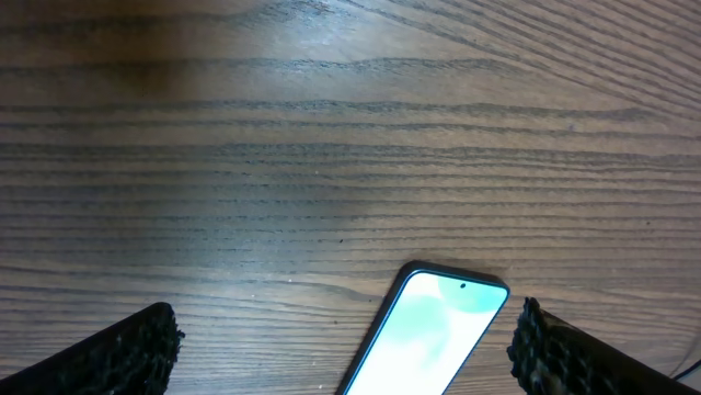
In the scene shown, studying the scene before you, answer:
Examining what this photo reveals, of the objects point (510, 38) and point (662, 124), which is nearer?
point (510, 38)

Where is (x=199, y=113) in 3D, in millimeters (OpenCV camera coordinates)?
(-57, -32, 134)

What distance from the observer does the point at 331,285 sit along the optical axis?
18.7 centimetres

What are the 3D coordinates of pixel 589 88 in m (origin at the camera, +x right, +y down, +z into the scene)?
(0.119, -0.055, 0.176)

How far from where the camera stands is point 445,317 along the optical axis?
209mm

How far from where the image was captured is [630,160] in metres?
0.206

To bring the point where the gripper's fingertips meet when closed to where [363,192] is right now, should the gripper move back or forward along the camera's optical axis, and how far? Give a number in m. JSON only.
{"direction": "forward", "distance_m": 0.072}

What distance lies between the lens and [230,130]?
13.9 centimetres

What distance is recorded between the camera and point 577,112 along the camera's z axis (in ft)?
0.591

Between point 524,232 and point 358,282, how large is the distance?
0.102 metres

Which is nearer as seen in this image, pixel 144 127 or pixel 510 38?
pixel 144 127

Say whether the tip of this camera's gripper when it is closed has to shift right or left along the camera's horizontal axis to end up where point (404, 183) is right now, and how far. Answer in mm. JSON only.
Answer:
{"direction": "right", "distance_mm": 26}

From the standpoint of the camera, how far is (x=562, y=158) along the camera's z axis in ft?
0.627

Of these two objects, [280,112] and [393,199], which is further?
[393,199]

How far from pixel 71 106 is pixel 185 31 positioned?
0.047 metres

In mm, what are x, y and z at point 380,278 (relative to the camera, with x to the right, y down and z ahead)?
(16, 43, 194)

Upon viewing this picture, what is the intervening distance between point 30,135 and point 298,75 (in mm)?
96

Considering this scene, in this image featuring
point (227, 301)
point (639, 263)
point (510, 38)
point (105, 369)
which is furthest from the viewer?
point (639, 263)

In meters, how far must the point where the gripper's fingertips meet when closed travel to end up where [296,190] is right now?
0.076

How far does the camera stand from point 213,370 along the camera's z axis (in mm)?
192

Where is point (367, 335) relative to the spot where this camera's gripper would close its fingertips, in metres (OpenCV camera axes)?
(0.010, 0.047, 0.114)

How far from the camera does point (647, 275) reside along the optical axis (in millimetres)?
264

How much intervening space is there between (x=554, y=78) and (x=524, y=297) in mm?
142

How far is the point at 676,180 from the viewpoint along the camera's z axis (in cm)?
22.4

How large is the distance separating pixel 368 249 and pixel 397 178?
1.60 inches

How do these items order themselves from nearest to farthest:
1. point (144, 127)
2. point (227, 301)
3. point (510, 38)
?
point (144, 127) → point (510, 38) → point (227, 301)

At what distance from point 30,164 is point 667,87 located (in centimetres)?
29.5
